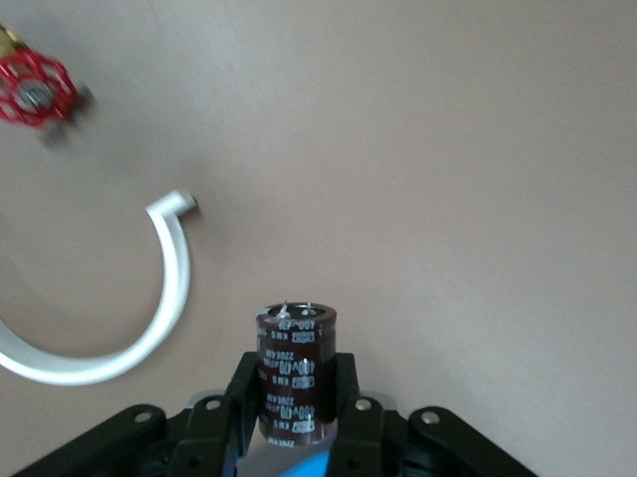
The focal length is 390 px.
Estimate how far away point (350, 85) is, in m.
0.278
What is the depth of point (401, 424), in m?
0.116
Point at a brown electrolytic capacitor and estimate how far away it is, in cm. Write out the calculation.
Position in the image: (296, 371)
Endpoints: (296, 302), (296, 444)
Span in the image = 444 - 302 = 142 px
Physical span ≈ 5.0 cm
Depth = focal length · physical span / span in the image = 390 · 5.0 / 142 = 13.7 cm
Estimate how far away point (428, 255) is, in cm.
28.9
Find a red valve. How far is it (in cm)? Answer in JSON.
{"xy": [35, 91], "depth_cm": 24.2}
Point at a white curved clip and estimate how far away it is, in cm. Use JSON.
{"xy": [175, 278], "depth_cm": 26.2}
